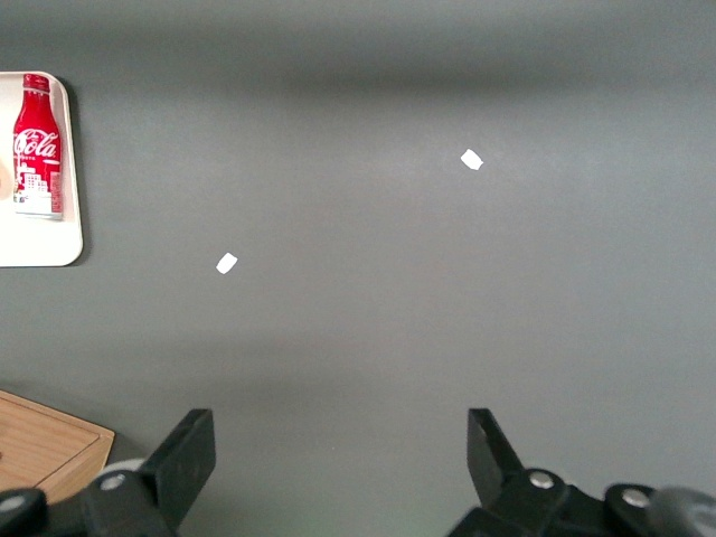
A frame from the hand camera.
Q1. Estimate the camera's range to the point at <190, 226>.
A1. 22.9 inches.

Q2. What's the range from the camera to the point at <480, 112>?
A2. 22.2 inches.

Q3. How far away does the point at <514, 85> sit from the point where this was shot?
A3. 22.1 inches.

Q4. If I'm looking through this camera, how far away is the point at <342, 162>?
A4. 22.5 inches.

